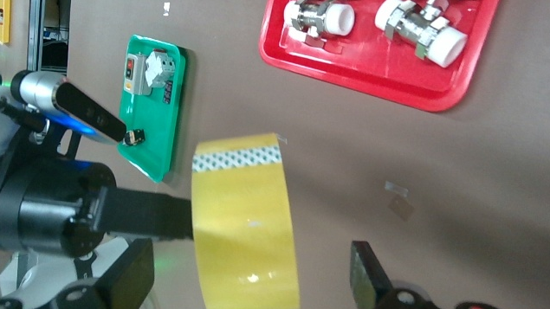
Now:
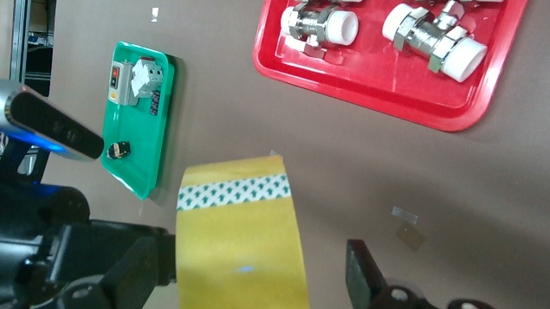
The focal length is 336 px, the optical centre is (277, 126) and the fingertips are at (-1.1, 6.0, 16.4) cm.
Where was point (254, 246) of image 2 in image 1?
[252, 199]
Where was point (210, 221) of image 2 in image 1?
[217, 179]
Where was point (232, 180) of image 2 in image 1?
[235, 149]
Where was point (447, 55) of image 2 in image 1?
[431, 43]
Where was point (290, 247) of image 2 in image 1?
[280, 201]
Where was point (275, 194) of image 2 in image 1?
[269, 160]
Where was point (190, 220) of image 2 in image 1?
[203, 179]
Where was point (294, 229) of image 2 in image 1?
[283, 187]
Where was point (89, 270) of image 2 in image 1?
[122, 227]
